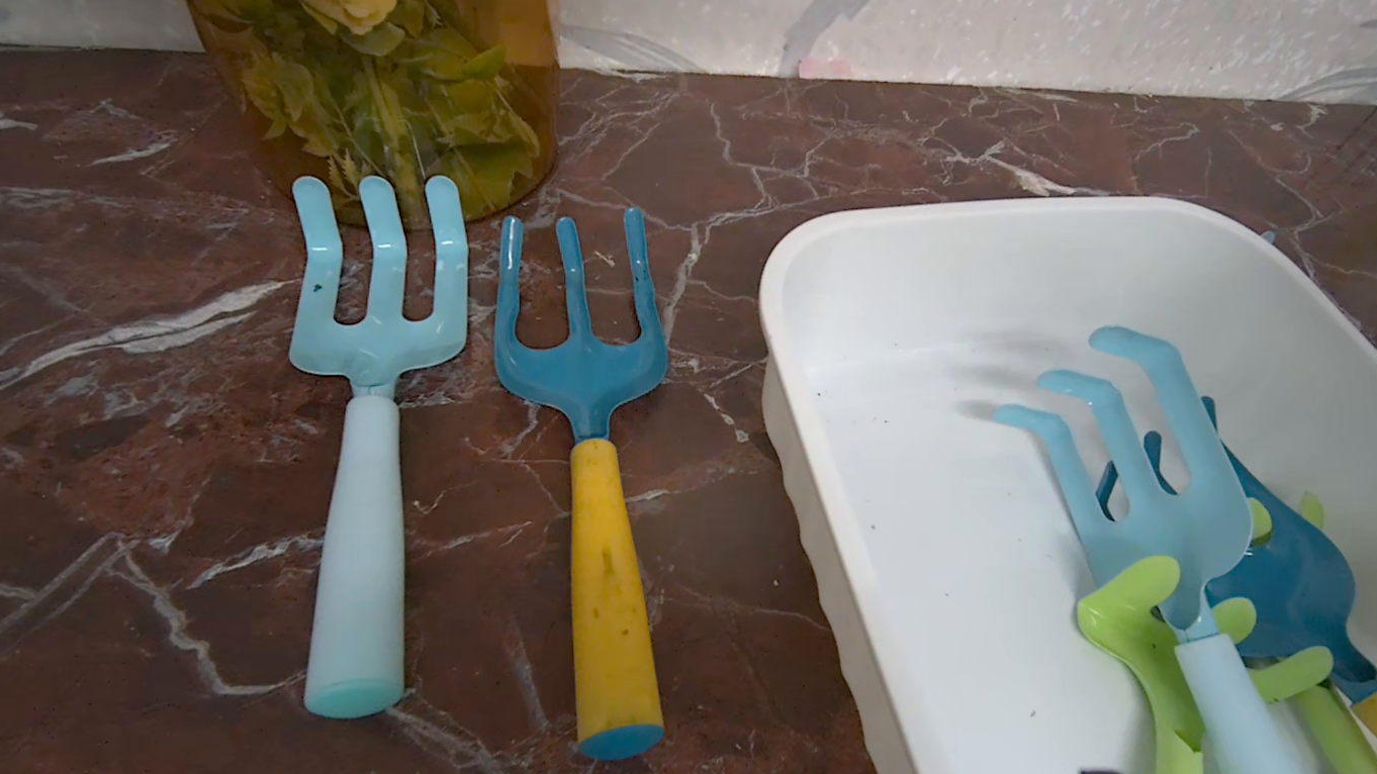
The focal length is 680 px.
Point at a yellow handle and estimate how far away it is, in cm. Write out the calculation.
Location: (619, 712)
Edges: (603, 440), (622, 758)
Apparent size = √((622 − 603)² + (758 − 440)²) = 319 px
True size ≈ 10.1 cm
Distance from the camera = focal length × true size ÷ apparent size = 680 × 10.1 ÷ 319 = 21.5 cm
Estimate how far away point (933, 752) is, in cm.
15.7
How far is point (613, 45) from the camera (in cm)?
44.3
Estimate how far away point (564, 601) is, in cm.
23.5
